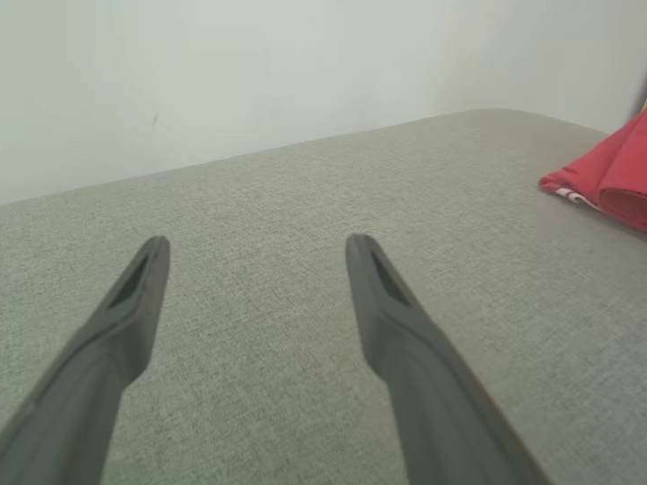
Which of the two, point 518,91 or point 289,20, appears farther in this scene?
point 518,91

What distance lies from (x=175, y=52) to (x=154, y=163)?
129 millimetres

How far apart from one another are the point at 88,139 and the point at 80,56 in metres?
0.09

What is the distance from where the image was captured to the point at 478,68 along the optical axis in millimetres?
772

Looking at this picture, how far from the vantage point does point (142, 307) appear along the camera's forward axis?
0.262ft

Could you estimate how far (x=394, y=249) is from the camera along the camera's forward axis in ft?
0.83

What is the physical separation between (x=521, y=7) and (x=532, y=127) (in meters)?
0.38

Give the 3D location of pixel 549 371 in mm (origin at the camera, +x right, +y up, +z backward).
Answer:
(93, -53, -193)

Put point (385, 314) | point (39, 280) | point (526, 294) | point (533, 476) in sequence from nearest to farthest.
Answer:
point (533, 476) < point (385, 314) < point (39, 280) < point (526, 294)

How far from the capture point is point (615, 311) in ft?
0.76

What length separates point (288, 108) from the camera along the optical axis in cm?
58.1

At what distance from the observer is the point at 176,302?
195mm

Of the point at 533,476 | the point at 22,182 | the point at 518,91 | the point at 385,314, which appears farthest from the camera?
the point at 518,91

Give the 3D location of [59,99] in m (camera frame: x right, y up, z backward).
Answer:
(-0.272, 0.150, -0.403)

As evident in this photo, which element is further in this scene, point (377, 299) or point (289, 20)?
point (289, 20)

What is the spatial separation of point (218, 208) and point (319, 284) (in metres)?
0.10

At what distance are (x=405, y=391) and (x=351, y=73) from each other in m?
0.60

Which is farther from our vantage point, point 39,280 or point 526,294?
point 526,294

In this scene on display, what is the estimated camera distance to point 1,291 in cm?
18.5

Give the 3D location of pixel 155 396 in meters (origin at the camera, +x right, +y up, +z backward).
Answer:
(-0.062, -0.057, -0.152)

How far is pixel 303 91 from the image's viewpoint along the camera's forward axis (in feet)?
1.92

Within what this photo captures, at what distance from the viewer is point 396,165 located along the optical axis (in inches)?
14.57

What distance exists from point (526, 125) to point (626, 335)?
371 mm
